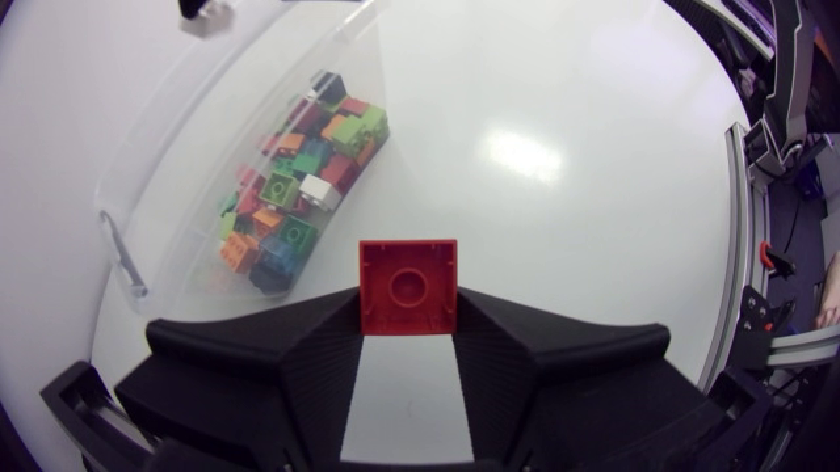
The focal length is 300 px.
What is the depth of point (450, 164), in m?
0.308
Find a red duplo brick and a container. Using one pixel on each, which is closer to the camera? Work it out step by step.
Red duplo brick: pixel (407, 268), depth ~ 9.8 cm
Container: pixel (229, 178), depth ~ 13.8 cm
Compare the depths: 9.8 < 13.8
Closer to the camera: red duplo brick
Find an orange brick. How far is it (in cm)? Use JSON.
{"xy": [240, 251], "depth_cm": 18.9}
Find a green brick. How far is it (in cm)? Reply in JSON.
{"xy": [278, 194], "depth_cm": 20.4}
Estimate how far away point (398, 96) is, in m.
0.352
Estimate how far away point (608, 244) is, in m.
0.252
